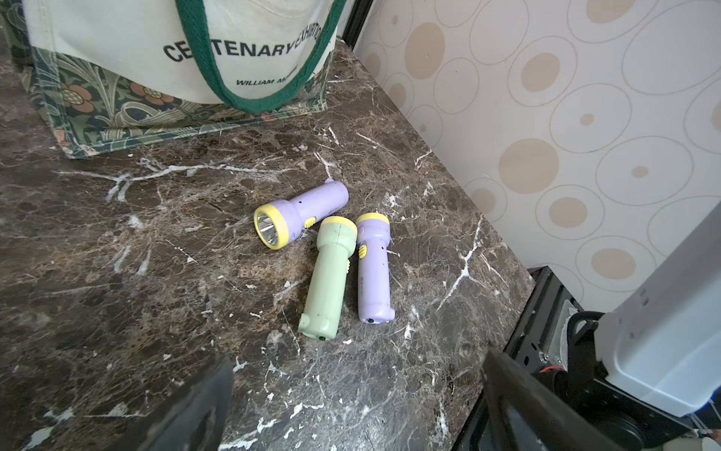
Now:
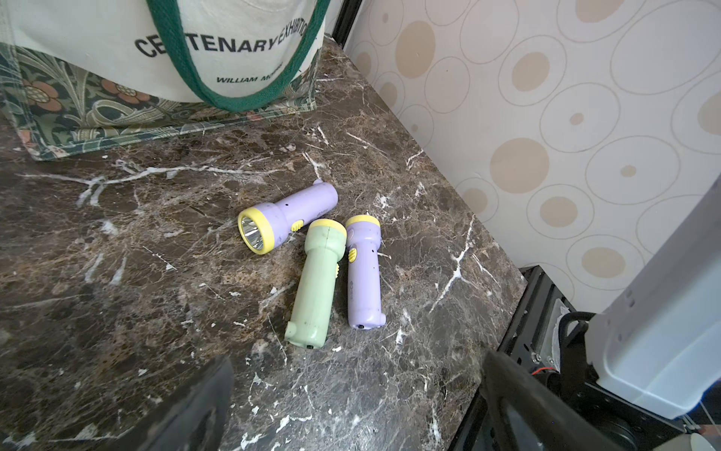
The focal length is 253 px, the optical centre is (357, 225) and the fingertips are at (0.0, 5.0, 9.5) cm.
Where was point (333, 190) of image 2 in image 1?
[344, 188]
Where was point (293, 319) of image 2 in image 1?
[306, 311]
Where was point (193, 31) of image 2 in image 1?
[217, 37]
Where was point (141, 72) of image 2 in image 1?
[167, 76]
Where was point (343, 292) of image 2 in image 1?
[353, 288]
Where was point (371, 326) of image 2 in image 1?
[381, 320]
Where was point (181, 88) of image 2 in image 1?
[203, 90]
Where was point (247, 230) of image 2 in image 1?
[262, 226]
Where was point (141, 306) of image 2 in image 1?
[164, 295]
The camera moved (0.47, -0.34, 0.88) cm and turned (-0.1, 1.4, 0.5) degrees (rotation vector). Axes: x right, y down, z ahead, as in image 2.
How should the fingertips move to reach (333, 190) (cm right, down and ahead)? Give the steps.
Same point in image 1: (344, 188)
Lens distortion: small
Corrected for the turn = (344, 188) rotated by (0.1, -1.4, -0.5) degrees = (337, 188)
Disparity in x = 337 - 333 = 4 px, too small to triangulate
Depth by eye ≈ 32.3 cm
Right of the camera ≈ -3.0 cm
Down from the camera ≈ -4.2 cm
From the fingertips = (right, down, depth) - fingertips = (-3.0, -4.2, 32.3) - (0.0, 5.0, 9.5) = (-3.0, -9.2, 22.8) cm
Between the fingers? no
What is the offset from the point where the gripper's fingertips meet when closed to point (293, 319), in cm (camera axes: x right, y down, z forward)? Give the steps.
Same point in image 1: (306, 311)
Lens distortion: small
Corrected for the turn = (306, 311) rotated by (0.1, -1.4, -0.5) degrees = (300, 311)
Disparity in y = 311 - 319 = -8 px, too small to triangulate
Depth by eye ≈ 23.0 cm
Right of the camera ≈ -5.8 cm
Down from the camera ≈ 8.0 cm
From the fingertips = (right, down, depth) - fingertips = (-5.8, 8.0, 23.0) - (0.0, 5.0, 9.5) = (-5.8, 3.0, 13.5) cm
Between the fingers? no
